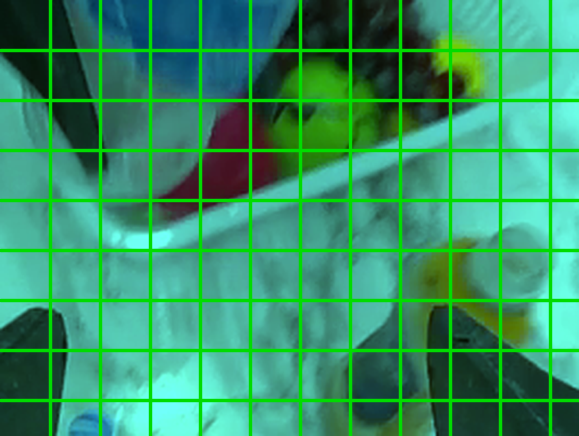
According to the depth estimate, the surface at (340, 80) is 54.5 cm from the camera.
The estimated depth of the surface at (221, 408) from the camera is 51.8 cm.
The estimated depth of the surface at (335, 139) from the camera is 53.6 cm.
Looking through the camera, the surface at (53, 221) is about 55.7 cm away.
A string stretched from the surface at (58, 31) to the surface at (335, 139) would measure 35.2 cm.
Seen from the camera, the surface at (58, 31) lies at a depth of 19.3 cm.
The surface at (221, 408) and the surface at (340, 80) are 21.5 cm apart.
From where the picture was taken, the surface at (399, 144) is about 50.6 cm away.
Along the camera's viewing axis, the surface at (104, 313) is 53.3 cm out.
